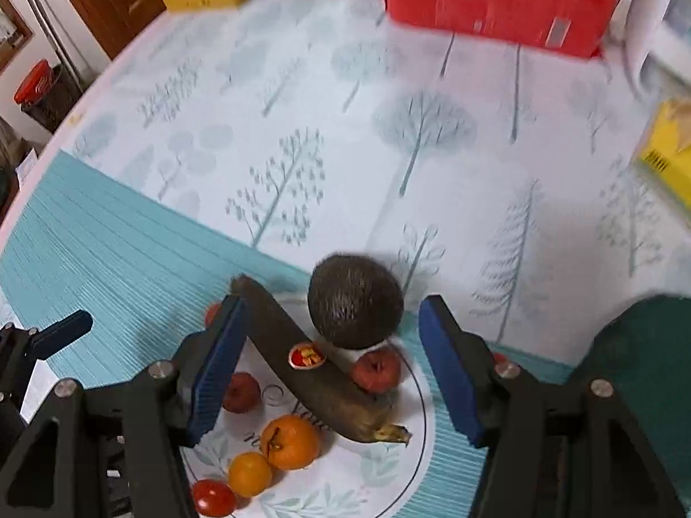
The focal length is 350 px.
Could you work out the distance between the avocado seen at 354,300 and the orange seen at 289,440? about 10.1 centimetres
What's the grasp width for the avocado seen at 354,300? about 5.9 centimetres
